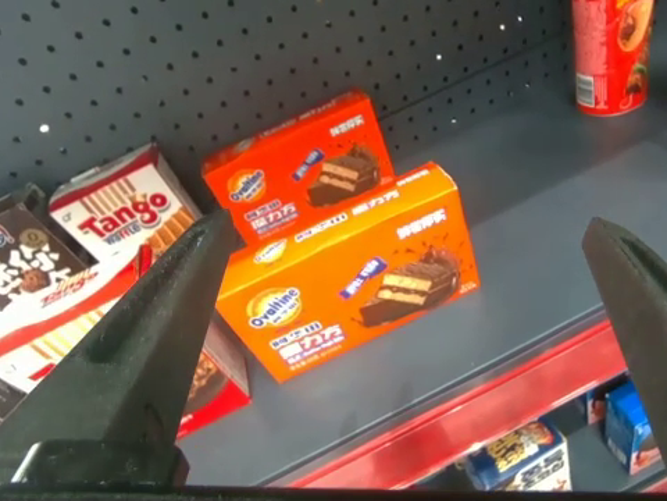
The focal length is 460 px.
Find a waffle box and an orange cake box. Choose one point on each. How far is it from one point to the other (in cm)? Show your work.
Waffle box: pixel (124, 208), depth ≈ 40.3 cm
Orange cake box: pixel (342, 280), depth ≈ 30.9 cm
Offset in the image plane ≈ 21.0 cm
Depth offset = 40.3 - 30.9 = 9.4 cm
Straight-line distance = √(offset in the image plane² + depth offset²) = √(21.0² + 9.4²) = 23.0 cm
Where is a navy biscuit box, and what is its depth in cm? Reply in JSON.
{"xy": [627, 426], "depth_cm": 54.7}
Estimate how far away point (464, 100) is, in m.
0.52
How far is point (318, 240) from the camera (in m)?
0.29
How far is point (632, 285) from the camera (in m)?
0.10
